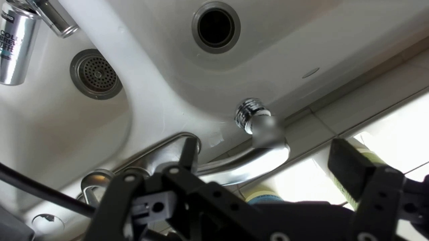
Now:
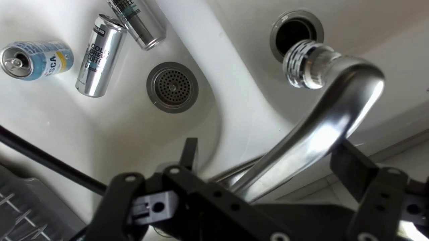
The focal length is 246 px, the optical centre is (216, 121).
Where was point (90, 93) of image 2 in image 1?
[6, 82]
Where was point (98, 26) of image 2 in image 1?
[6, 12]
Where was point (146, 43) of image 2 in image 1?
[61, 31]
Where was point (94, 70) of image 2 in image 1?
[7, 58]
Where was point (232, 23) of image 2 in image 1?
[154, 12]
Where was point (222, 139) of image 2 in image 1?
[133, 124]
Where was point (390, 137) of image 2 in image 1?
[276, 117]
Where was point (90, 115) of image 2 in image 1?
[11, 104]
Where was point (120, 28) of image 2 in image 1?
[31, 15]
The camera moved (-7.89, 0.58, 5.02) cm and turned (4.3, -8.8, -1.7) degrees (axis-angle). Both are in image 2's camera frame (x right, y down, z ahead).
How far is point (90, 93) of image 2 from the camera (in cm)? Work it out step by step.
In image 1: (6, 82)
Lens distortion: small
Corrected for the turn = (6, 82) rotated by (-4.3, 8.8, 1.7) degrees = (66, 99)
Shift in x = 66 - 90 = -24 px
Pixels from centre = 66 - 216 = -150 px
Depth = (focal length * move right - pixels from centre * move ahead) / shift = (246 * (-7.89) - (-150) * 5.02) / (-24) = (-1940.94 - (-753)) / (-24) = -1187.94 / (-24) = 49.5 cm
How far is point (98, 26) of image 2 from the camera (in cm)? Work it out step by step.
In image 1: (6, 12)
Lens distortion: small
Corrected for the turn = (6, 12) rotated by (-4.3, 8.8, 1.7) degrees = (71, 39)
Shift in x = 71 - 98 = -27 px
Pixels from centre = 71 - 216 = -145 px
Depth = (focal length * move right - pixels from centre * move ahead) / shift = (246 * (-7.89) - (-145) * 5.02) / (-27) = (-1940.94 - (-727.9)) / (-27) = -1213.04 / (-27) = 44.9 cm
